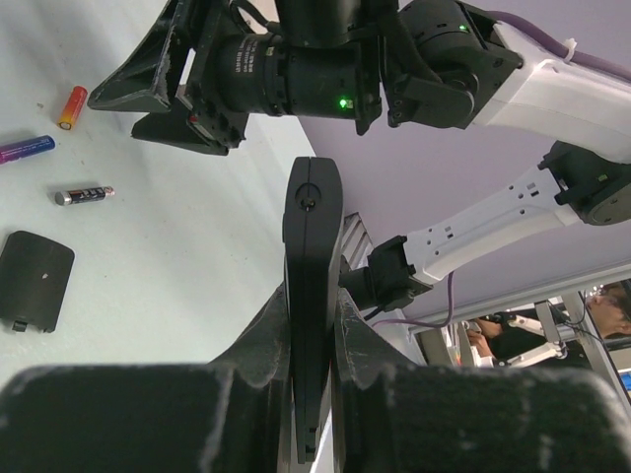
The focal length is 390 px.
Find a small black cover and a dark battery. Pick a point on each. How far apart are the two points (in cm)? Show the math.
Small black cover: at (35, 265), depth ≈ 23.2 cm
Dark battery: at (66, 197), depth ≈ 26.3 cm
Gap in the image plane ≈ 4.5 cm
Depth gap = 26.3 - 23.2 = 3.1 cm
Straight-line distance = √(gap in the image plane² + depth gap²) = √(4.5² + 3.1²) = 5.5 cm
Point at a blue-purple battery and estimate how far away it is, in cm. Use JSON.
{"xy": [14, 152], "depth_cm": 24.2}
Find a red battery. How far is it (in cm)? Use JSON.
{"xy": [73, 107], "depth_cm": 29.4}
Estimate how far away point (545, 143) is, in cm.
71.0
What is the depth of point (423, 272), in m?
0.49
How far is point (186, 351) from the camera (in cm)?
31.9
